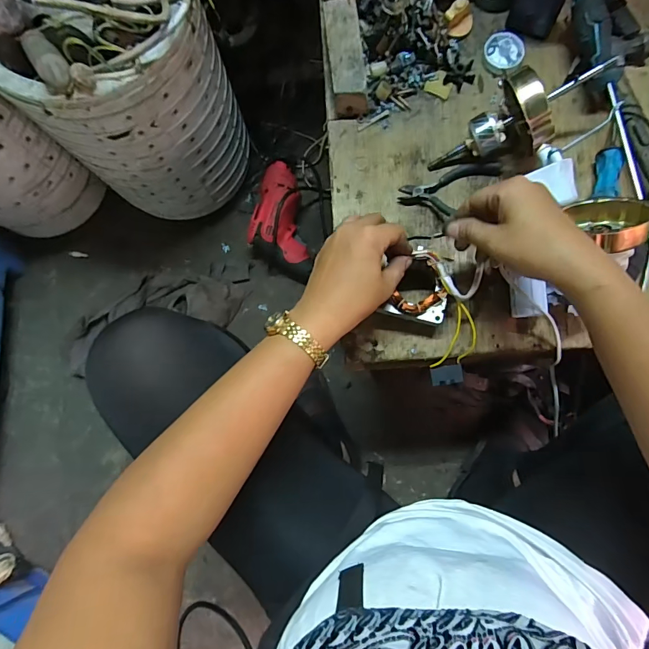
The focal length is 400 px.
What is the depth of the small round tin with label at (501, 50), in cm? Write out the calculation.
Endpoints: (503, 30), (503, 76)
Physical size ≈ 5.4 cm
Apparent size = 76 - 30 = 46 px
Depth = focal length * physical size / apparent size = 400 * 5.4 / 46 = 47.0 cm
